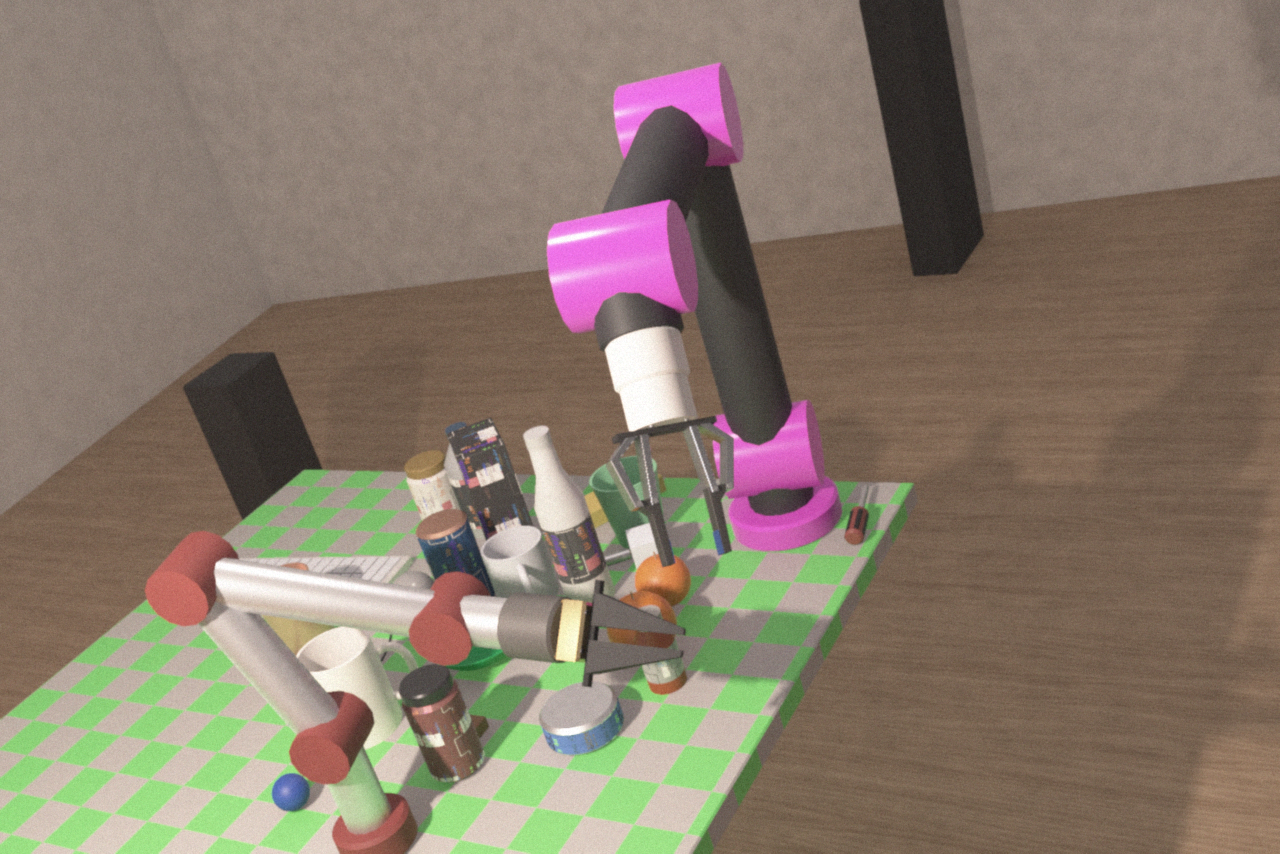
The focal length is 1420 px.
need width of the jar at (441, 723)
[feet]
0.2 feet.
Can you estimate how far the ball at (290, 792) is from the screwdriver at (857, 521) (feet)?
2.3 feet.
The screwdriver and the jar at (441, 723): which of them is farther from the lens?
The screwdriver.
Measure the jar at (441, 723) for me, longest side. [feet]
0.4 feet.
